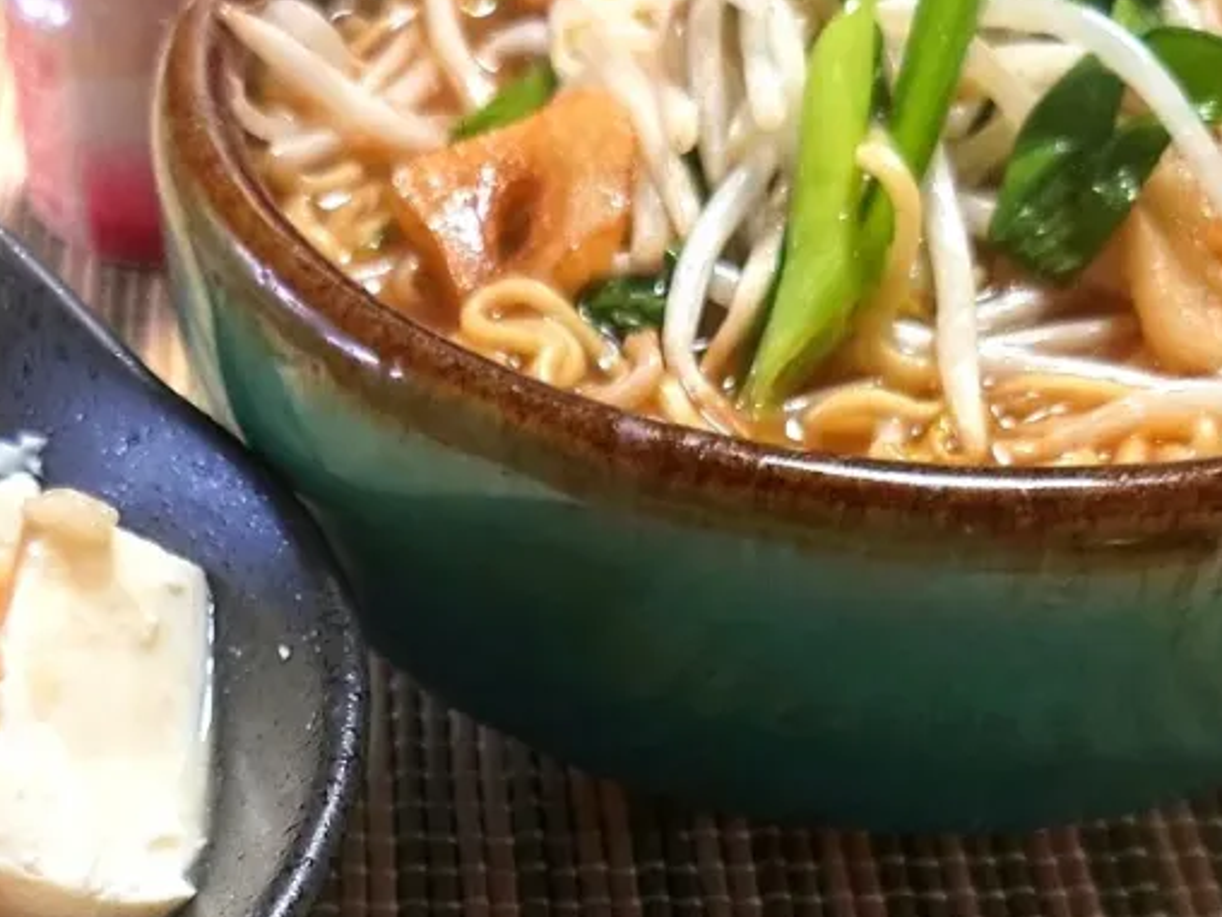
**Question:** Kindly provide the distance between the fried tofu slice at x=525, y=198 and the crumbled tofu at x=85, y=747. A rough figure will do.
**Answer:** About 73 millimeters.

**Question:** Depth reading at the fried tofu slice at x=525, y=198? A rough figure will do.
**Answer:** Roughly 272 millimeters from the viewpoint.

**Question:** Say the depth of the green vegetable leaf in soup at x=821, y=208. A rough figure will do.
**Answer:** It's roughly 258 millimeters from the lens.

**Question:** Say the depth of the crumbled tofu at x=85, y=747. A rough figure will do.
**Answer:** Somewhere near 240 millimeters.

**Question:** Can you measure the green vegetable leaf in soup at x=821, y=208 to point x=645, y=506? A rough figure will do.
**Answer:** ~50 millimeters

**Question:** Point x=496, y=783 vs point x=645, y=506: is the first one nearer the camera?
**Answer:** no

